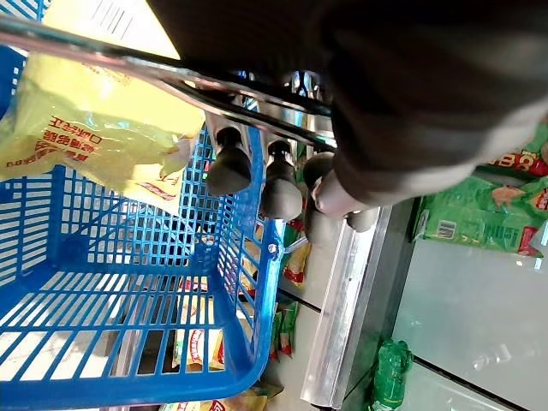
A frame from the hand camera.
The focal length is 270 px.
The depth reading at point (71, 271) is 365 millimeters.
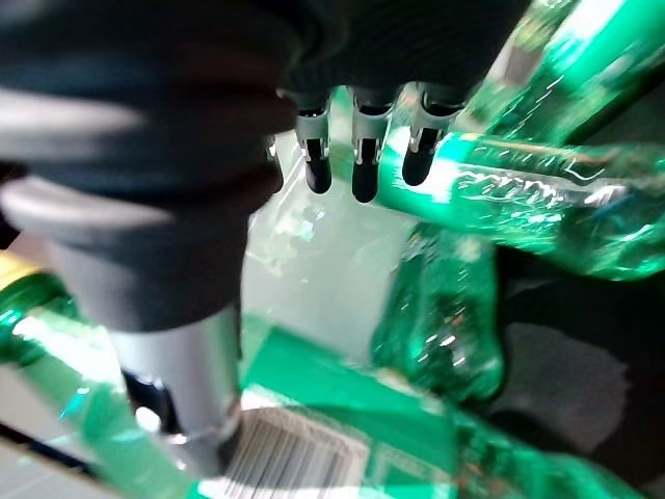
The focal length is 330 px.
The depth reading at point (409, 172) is 153 millimeters.
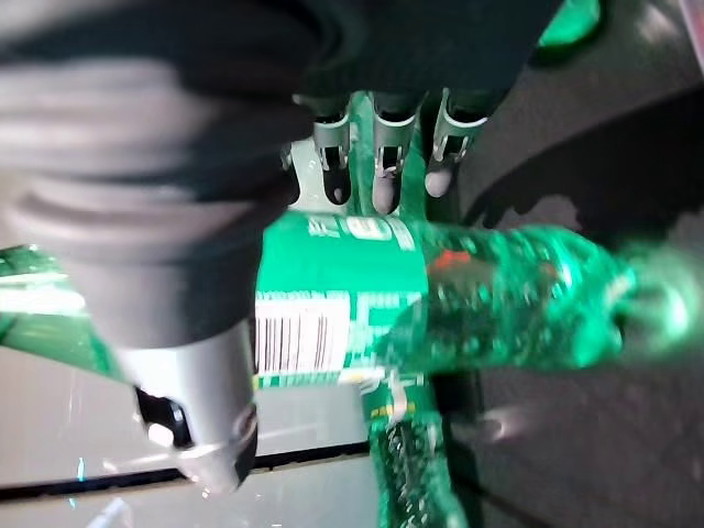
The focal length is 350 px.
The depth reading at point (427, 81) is 79 millimeters.
